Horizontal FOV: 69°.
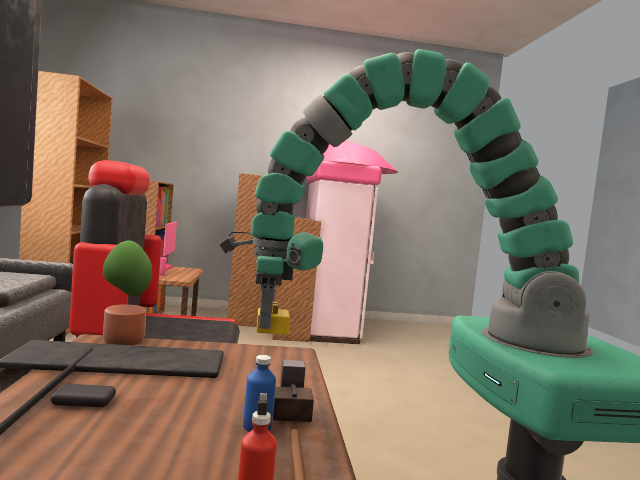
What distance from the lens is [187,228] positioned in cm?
482.3

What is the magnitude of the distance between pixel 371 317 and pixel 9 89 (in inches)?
187.37

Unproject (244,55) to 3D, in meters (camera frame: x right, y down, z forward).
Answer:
(-0.768, -1.877, 4.742)

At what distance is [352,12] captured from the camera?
14.290ft

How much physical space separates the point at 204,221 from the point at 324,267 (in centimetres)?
155.2

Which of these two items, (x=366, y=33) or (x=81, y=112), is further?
(x=366, y=33)

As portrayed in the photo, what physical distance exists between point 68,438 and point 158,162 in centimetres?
426.8

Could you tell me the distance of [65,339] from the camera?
11.450 feet

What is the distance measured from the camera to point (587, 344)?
86.7cm

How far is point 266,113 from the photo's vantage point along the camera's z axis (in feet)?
15.797

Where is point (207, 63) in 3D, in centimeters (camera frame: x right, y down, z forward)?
(-113.6, -178.3, 470.9)

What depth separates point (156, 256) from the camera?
234.1 centimetres

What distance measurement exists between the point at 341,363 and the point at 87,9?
13.539ft

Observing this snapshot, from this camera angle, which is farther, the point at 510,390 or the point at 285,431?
the point at 285,431

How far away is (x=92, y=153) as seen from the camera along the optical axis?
413.4 cm

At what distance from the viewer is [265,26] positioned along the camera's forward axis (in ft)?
15.556

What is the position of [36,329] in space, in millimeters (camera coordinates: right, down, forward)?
(-1615, 510, 2657)

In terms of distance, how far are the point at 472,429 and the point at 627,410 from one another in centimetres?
218.5

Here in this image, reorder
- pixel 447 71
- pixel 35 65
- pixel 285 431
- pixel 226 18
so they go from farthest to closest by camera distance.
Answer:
pixel 226 18 → pixel 285 431 → pixel 447 71 → pixel 35 65

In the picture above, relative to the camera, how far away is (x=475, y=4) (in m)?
3.953

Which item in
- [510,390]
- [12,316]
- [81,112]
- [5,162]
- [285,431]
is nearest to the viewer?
[5,162]

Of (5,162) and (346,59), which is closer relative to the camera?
(5,162)

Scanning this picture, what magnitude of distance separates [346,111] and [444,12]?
3962mm
